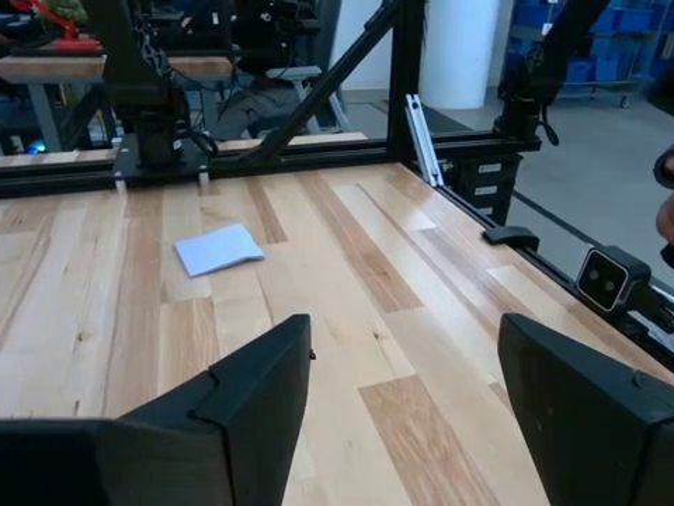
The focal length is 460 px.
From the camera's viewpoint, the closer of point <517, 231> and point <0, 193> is point <517, 231>.
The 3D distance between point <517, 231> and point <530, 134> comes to 0.39 meters.
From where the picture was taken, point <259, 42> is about 2.11 meters away.
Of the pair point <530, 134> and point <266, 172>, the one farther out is point <530, 134>.
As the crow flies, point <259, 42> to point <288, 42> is 0.13 meters.
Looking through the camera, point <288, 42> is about 2.12 meters away.
